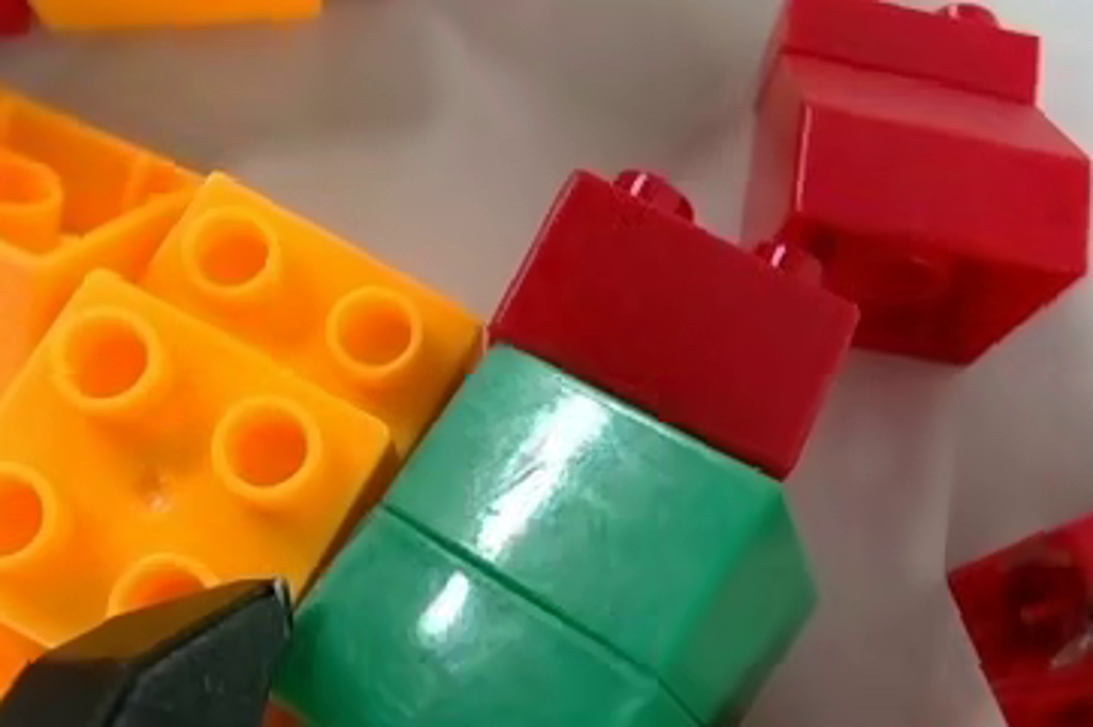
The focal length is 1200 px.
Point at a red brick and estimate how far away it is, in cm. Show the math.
Location: (677, 318)
Edges: (537, 241), (828, 379)
Apparent span = sqrt((828 - 537)^2 + (379 - 241)^2) = 322 px
True span: about 2.8 cm
Depth = focal length * true span / apparent span = 1200 * 2.8 / 322 = 10.4 cm
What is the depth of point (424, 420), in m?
0.109
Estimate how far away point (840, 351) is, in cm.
10.4
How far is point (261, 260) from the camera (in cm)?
10.8
